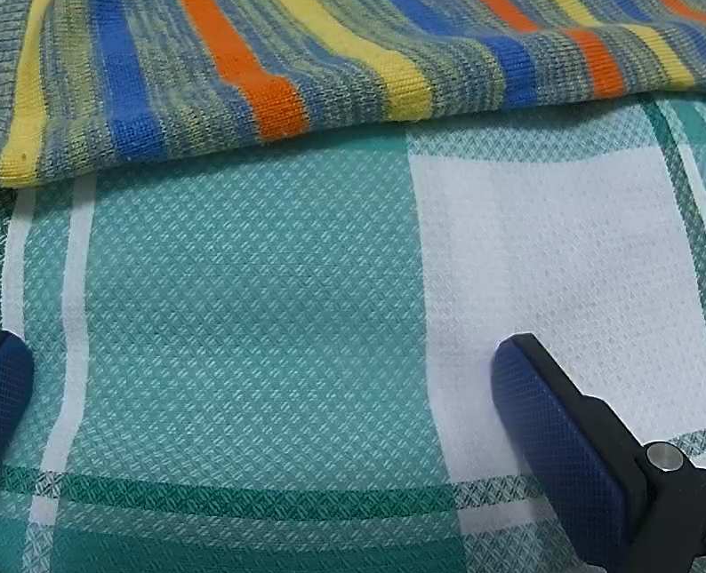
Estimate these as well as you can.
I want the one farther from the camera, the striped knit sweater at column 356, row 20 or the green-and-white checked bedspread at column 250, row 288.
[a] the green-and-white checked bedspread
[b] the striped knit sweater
[b]
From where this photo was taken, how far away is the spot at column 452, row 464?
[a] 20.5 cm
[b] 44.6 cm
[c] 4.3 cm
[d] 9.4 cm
[d]
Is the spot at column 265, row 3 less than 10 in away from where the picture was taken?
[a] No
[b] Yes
[b]
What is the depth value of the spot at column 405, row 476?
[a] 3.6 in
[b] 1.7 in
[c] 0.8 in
[a]
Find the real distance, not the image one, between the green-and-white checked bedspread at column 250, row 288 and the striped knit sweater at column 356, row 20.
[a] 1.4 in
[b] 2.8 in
[b]
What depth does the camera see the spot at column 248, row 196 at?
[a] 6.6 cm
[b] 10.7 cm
[b]
